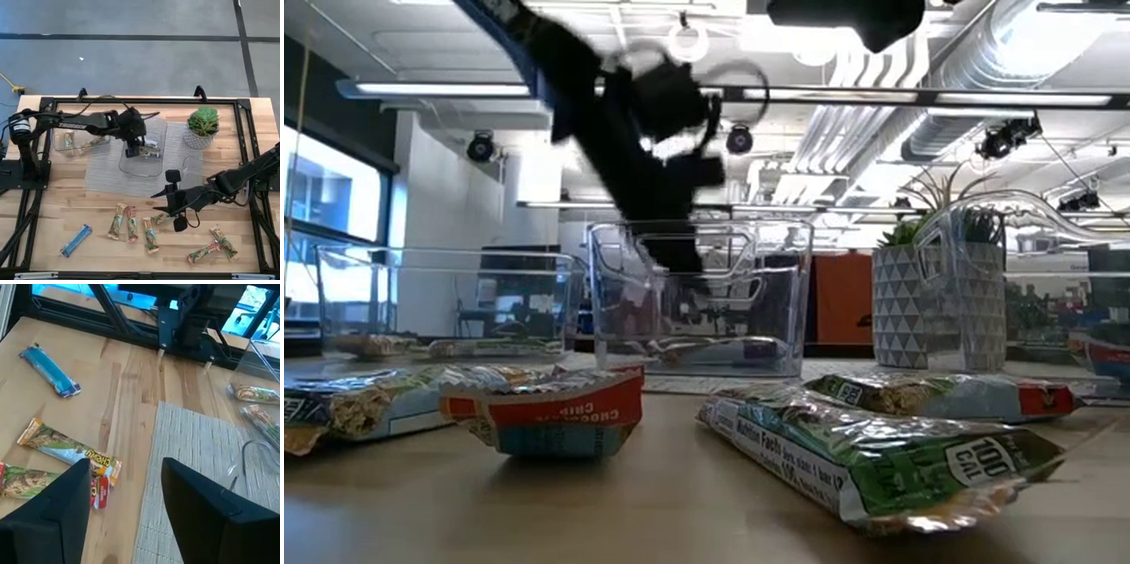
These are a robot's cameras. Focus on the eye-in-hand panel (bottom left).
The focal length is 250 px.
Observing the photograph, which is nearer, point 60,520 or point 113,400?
point 60,520

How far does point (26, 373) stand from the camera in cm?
39.6

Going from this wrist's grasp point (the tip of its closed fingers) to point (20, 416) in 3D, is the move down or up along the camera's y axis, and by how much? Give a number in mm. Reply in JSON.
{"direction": "up", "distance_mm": 29}

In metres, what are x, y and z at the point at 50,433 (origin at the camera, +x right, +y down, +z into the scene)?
(-0.116, 0.013, 0.317)

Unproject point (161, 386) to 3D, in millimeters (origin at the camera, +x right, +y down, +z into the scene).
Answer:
(38, -69, 482)

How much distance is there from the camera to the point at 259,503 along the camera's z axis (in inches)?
14.49

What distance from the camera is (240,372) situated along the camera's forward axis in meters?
0.51

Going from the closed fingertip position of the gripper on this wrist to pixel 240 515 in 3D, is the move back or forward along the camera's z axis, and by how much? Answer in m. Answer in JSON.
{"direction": "back", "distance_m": 0.047}

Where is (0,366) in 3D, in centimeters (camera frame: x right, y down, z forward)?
(-23.1, -9.5, 38.9)

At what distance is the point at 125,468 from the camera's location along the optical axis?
13.24 inches

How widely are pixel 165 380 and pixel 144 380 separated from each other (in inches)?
1.76

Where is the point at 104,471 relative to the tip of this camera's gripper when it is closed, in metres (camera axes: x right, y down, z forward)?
(-0.038, 0.040, 0.200)

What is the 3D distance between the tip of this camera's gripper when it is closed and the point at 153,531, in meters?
0.21

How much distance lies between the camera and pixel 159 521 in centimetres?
30.2

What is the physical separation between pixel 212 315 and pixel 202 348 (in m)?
0.08

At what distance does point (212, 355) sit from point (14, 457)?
1.481 ft

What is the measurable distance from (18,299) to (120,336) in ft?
0.73

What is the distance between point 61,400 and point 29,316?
0.849 ft

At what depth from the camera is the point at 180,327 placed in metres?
0.55

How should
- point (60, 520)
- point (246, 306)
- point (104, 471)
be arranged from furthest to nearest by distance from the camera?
point (246, 306)
point (104, 471)
point (60, 520)

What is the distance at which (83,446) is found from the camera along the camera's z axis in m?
0.32

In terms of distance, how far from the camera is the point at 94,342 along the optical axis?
1.701ft

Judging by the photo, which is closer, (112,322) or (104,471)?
(104,471)

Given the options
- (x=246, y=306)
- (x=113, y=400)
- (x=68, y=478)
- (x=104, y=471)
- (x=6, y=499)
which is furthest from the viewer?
(x=246, y=306)

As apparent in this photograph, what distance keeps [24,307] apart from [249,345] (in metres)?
0.44

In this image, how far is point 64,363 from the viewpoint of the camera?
446 millimetres
